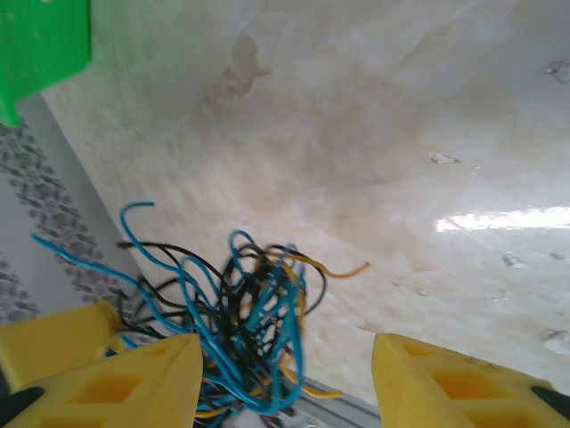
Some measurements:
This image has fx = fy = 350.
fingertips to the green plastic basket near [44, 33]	33.0 centimetres.
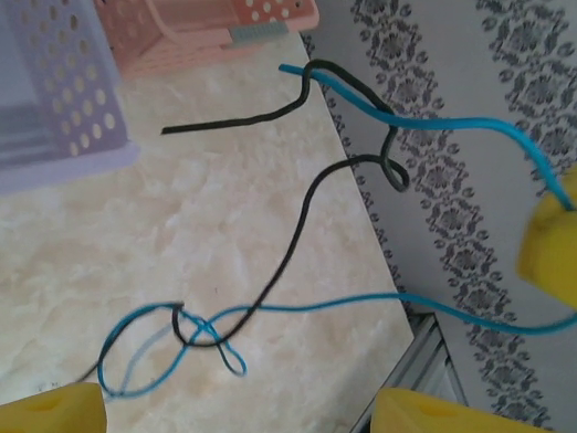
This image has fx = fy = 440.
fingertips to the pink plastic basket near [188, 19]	40.0 centimetres.
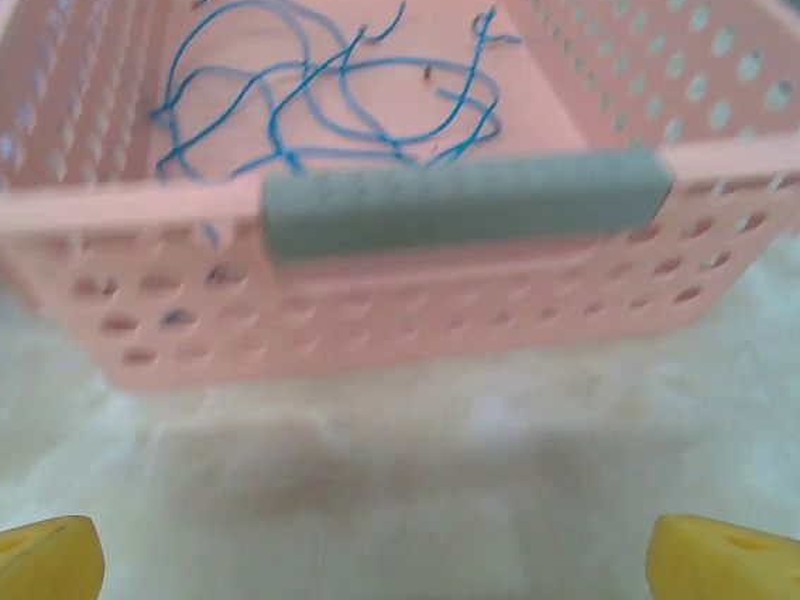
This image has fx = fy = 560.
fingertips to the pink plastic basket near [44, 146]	13.3 centimetres.
